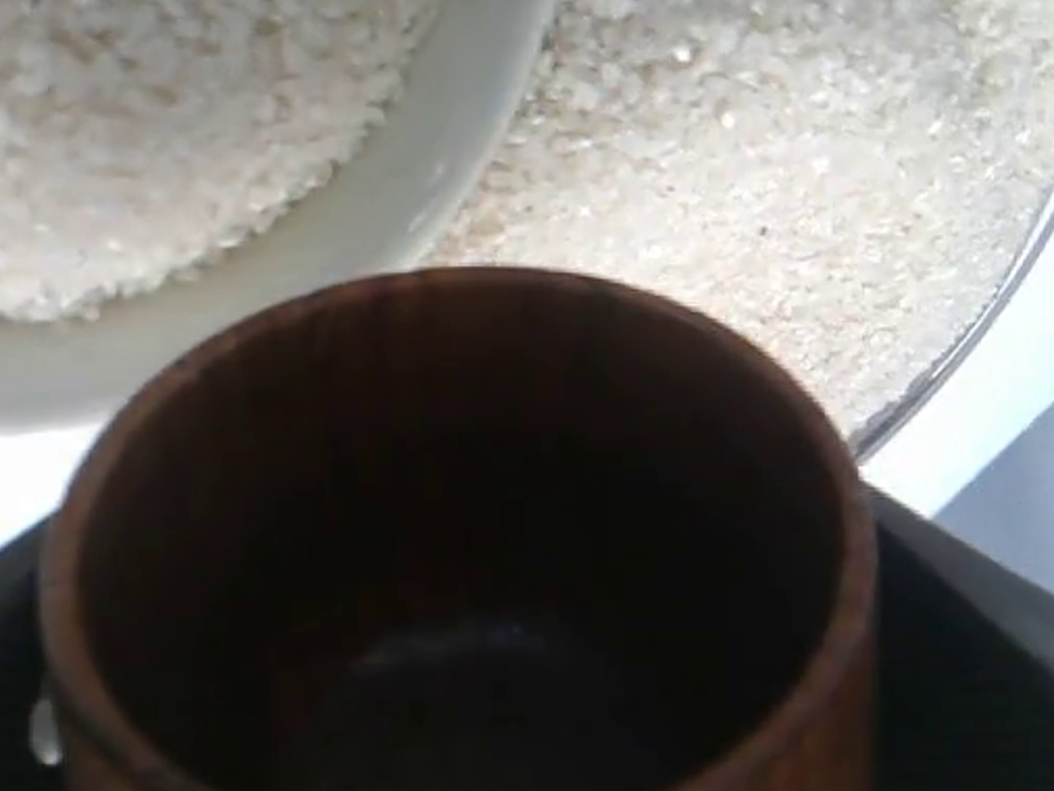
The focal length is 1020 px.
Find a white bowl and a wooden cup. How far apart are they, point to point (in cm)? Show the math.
White bowl: pixel (490, 94), depth: about 15.4 cm
Wooden cup: pixel (459, 554), depth: about 13.0 cm
Gap in the image plane: about 6.4 cm
Depth gap = 15.4 - 13.0 = 2.4 cm
Total distance = sqrt(gap in the image plane^2 + depth gap^2) = sqrt(6.4^2 + 2.4^2) = 6.8 cm
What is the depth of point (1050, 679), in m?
0.07
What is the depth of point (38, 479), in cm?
22.2
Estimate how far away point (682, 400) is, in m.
0.11
